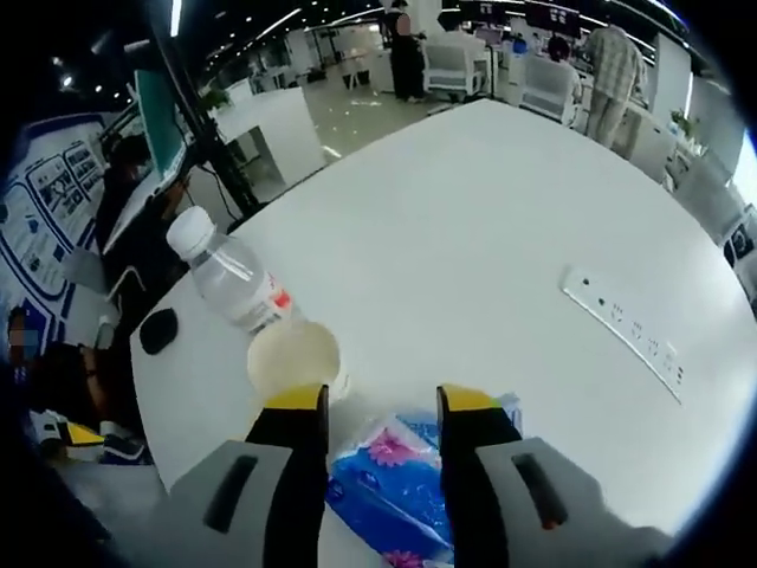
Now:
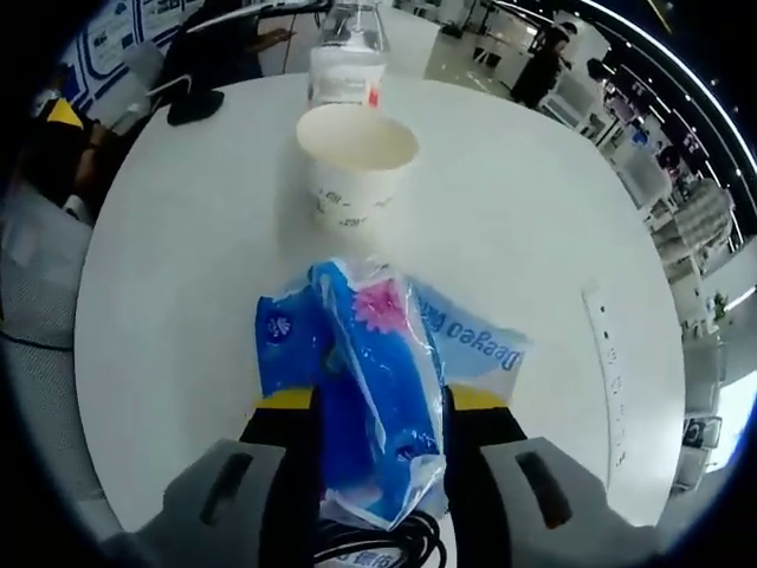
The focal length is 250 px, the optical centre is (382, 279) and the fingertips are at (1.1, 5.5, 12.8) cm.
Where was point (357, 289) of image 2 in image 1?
[368, 445]
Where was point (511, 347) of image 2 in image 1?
[509, 406]
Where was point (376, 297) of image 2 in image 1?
[384, 443]
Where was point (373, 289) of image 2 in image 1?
[378, 440]
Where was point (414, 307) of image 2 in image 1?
[413, 433]
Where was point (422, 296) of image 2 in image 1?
[415, 420]
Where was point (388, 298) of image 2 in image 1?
[391, 441]
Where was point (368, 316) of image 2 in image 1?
[385, 458]
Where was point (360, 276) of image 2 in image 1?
[365, 437]
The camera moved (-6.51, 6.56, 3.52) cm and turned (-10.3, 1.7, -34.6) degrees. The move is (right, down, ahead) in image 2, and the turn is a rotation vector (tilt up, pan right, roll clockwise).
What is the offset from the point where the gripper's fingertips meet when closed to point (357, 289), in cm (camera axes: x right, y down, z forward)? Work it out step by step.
In image 1: (368, 445)
Lens distortion: too large to triangulate
Estimated depth ≈ 14.5 cm
Right of the camera = (x - centre x) × depth / focal length = (357 - 382) × 14.5 / 250 = -1.4 cm
Down from the camera = (y - centre y) × depth / focal length = (289 - 279) × 14.5 / 250 = 0.6 cm
Offset = (right, down, depth) - fingertips = (-1.4, 0.6, 14.5) - (1.1, 5.5, 12.8) = (-2.5, -4.9, 1.7) cm
Would the fingertips close on that exact spot? no
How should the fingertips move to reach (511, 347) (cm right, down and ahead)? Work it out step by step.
In image 1: (509, 406)
Lens distortion: too large to triangulate
Estimated depth ≈ 15.0 cm
Right of the camera ≈ 8.8 cm
Down from the camera ≈ 4.7 cm
Offset = (right, down, depth) - fingertips = (8.8, 4.7, 15.0) - (1.1, 5.5, 12.8) = (7.7, -0.8, 2.2) cm
Would the fingertips close on that exact spot? no
